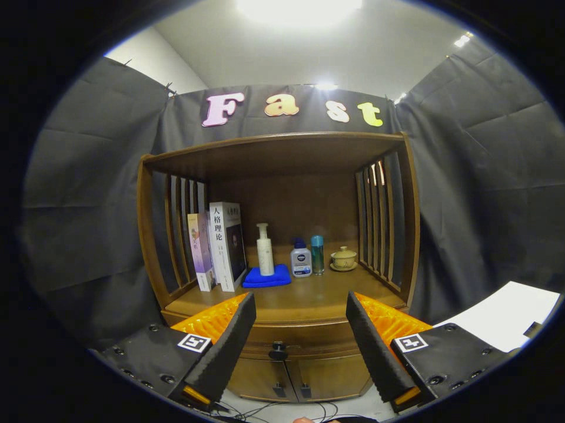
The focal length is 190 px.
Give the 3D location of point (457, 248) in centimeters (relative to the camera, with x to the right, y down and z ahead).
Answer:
(92.0, 21.7, 69.3)

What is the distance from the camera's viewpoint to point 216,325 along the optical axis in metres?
0.087

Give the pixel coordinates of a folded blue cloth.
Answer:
[274,279]

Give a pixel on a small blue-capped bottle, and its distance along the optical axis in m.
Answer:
(301, 258), 0.550 m

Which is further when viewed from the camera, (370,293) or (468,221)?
(468,221)

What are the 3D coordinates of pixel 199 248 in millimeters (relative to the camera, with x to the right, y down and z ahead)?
(-220, 108, 464)

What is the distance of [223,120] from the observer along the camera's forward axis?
107.5 cm

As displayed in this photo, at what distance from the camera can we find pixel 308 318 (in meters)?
0.320

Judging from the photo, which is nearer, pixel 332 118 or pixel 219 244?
pixel 219 244

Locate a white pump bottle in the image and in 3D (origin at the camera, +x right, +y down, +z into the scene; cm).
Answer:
[265,249], at (-5.4, 13.1, 56.5)

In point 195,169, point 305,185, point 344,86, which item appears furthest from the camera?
point 344,86

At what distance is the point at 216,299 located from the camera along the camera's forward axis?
1.384ft

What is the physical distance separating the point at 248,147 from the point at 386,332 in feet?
1.236

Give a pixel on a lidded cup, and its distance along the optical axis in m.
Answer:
(344,258), 0.550 m

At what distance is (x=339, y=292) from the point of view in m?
0.421

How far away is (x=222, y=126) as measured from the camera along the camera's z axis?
1076 millimetres

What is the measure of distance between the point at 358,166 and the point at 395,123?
112.0 cm

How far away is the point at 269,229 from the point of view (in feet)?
2.184

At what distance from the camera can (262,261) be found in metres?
0.565

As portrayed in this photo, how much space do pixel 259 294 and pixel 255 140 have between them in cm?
41.0

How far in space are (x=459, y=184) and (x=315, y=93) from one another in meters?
1.188
